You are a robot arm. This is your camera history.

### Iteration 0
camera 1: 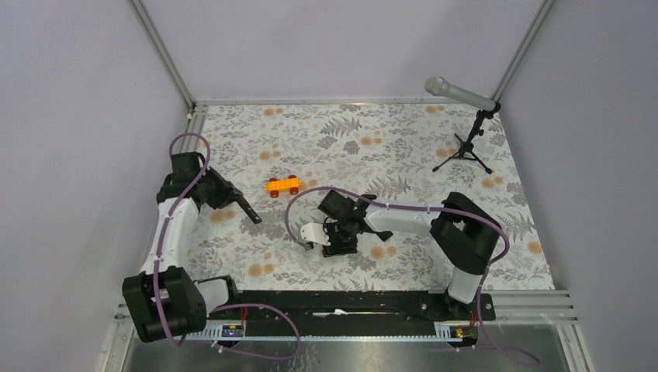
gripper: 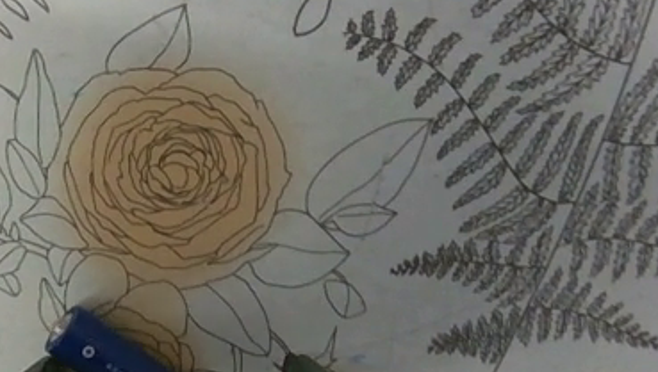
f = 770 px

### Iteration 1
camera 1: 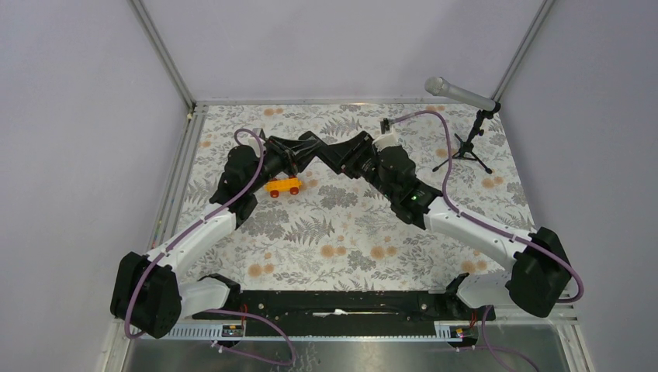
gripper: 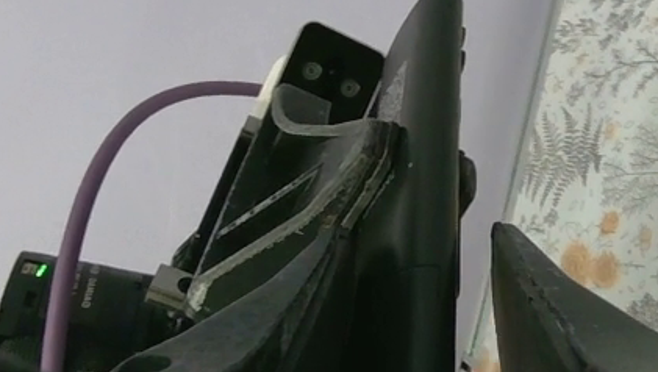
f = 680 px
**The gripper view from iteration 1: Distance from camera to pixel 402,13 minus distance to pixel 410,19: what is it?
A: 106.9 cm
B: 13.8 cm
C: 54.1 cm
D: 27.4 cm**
C

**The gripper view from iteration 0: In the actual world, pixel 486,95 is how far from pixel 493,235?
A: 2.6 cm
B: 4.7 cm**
A

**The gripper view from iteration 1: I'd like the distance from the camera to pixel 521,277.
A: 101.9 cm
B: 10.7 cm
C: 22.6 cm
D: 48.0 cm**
B

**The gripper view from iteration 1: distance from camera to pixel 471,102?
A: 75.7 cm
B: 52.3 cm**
A

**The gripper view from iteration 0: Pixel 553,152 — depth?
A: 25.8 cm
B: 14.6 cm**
B

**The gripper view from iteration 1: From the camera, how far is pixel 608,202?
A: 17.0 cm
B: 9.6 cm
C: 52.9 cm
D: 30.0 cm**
C

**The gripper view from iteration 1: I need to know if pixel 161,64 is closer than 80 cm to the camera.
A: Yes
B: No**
A

